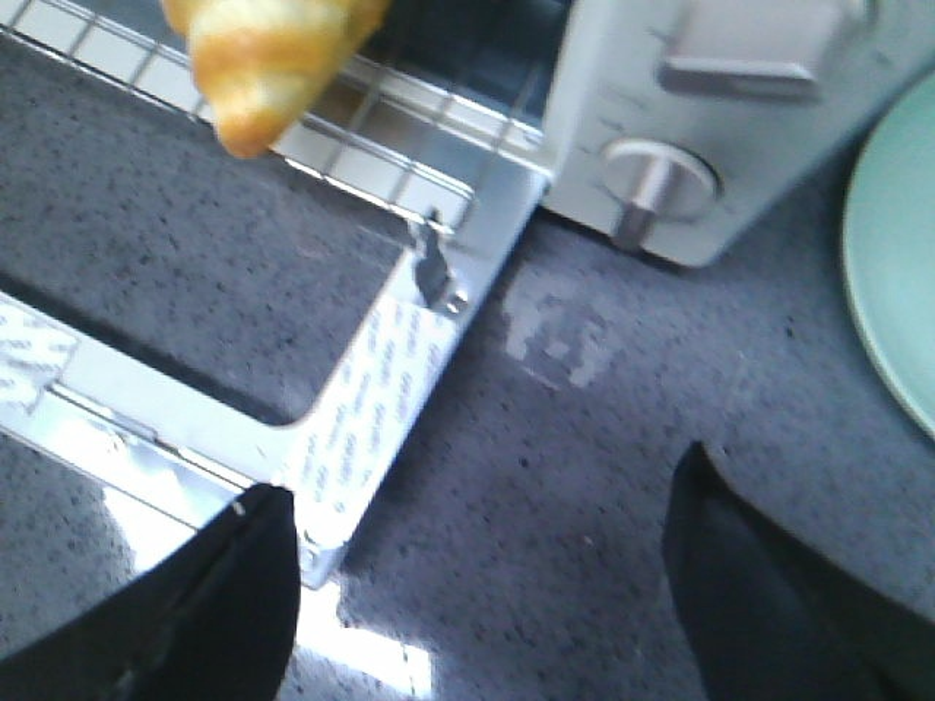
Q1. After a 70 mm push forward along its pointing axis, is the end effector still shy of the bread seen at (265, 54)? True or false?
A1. True

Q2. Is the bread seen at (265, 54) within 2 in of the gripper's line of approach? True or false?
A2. False

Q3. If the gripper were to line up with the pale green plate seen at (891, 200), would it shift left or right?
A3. Right, that's it.

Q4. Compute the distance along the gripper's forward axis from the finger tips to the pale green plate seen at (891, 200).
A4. 196 mm forward.

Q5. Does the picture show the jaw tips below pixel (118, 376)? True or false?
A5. True.

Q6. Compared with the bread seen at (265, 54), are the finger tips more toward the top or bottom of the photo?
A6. The finger tips are closer to the bottom edge than the bread seen at (265, 54).

